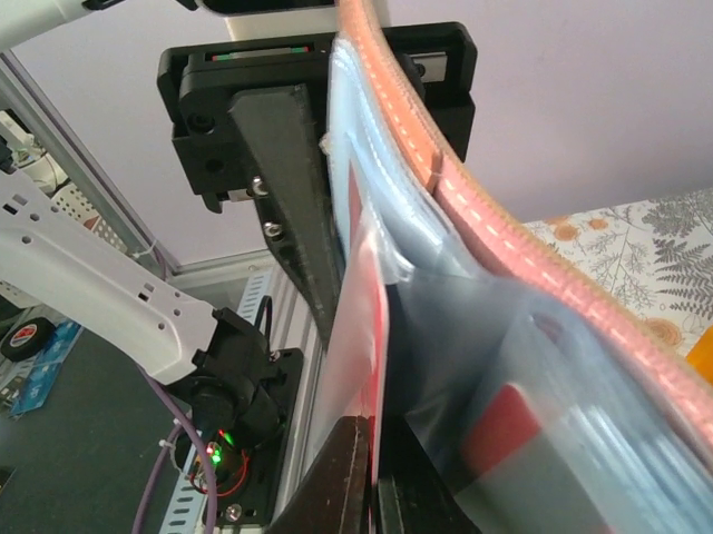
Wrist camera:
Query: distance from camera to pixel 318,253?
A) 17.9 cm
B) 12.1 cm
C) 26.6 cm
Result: B
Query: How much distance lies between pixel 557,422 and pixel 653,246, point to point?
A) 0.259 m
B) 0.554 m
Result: B
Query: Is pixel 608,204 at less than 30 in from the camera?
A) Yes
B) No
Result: A
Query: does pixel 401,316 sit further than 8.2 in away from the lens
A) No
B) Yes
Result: A
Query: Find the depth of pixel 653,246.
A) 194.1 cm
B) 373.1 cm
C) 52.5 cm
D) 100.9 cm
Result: C
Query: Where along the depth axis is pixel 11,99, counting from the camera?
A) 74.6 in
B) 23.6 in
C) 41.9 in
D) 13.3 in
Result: B
